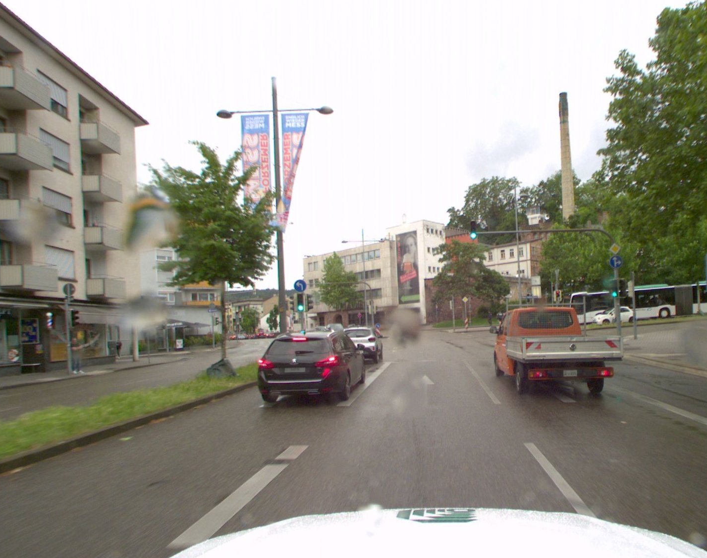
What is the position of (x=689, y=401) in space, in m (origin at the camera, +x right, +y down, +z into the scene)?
(6.35, 2.26, 8.00)

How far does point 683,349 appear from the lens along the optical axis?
1681cm

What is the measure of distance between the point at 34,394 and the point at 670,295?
153ft

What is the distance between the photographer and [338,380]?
924 cm

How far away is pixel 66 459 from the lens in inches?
252

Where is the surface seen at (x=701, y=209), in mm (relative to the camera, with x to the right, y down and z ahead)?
(11440, -2306, 14410)

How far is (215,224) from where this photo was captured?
14.8 metres

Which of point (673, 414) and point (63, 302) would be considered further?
point (63, 302)

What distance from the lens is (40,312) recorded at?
26.4 m

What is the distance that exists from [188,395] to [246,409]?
176cm

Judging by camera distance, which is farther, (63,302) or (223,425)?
(63,302)

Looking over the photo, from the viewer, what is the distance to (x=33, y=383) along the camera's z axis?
71.1 feet

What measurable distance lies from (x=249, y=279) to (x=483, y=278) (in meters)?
53.7

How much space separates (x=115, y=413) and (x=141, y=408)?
1.42 feet

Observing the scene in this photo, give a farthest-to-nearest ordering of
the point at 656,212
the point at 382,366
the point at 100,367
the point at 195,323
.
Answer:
the point at 195,323, the point at 100,367, the point at 382,366, the point at 656,212

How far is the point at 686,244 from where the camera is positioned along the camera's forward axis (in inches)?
1403

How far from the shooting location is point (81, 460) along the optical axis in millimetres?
6424

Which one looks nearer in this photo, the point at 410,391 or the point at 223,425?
the point at 223,425

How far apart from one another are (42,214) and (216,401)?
750 inches

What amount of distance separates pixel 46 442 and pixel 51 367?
22.7 m

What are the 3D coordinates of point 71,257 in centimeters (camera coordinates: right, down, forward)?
(-1464, -94, 2869)

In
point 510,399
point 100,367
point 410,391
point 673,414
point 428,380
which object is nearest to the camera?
point 673,414

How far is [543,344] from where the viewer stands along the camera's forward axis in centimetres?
853
